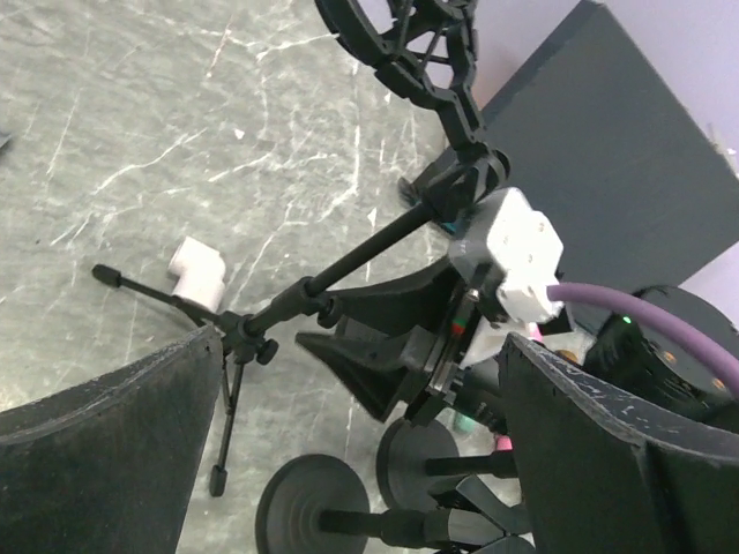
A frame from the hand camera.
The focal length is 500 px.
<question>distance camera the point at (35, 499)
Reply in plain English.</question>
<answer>The distance between the lens and the point at (35, 499) is 6.9 cm.</answer>
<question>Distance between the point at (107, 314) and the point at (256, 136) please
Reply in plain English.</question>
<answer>The distance of the point at (107, 314) from the point at (256, 136) is about 24.1 cm.</answer>
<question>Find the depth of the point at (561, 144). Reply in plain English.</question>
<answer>The point at (561, 144) is at a depth of 59.4 cm.</answer>
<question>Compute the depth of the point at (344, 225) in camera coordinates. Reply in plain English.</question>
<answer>The z-distance from the camera to the point at (344, 225) is 56.7 cm.</answer>
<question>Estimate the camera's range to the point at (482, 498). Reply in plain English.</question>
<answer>Seen from the camera, the point at (482, 498) lies at a depth of 25.9 cm.</answer>
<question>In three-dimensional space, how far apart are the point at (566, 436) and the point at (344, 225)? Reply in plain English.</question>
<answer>The 3D distance between the point at (566, 436) and the point at (344, 225) comes to 48.6 cm.</answer>
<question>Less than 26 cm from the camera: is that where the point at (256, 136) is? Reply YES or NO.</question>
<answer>NO</answer>
